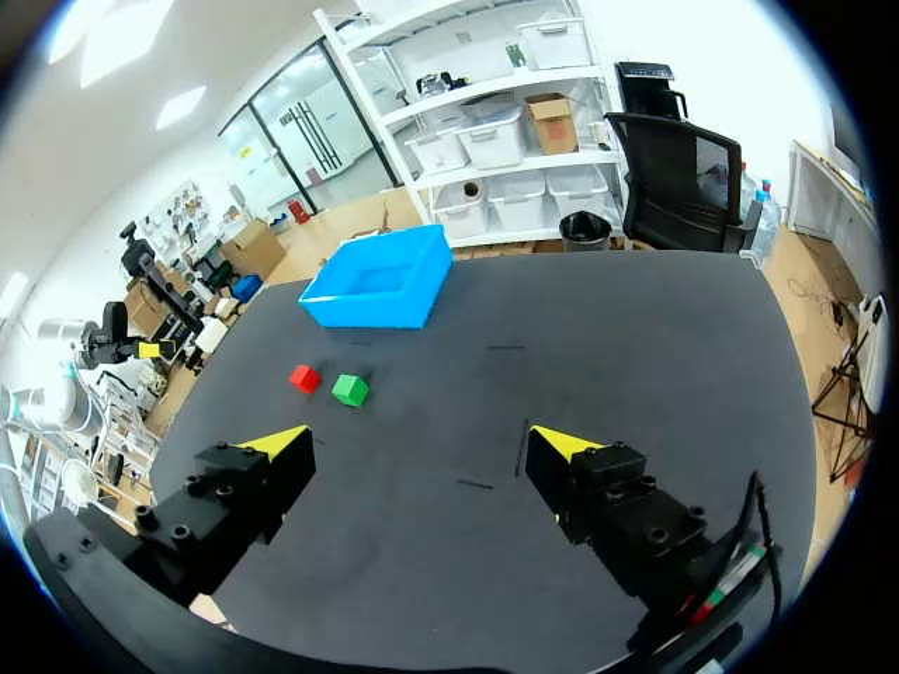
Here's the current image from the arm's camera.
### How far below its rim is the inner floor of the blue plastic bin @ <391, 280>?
6.9 cm

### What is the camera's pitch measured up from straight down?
45°

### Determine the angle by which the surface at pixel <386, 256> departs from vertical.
6°

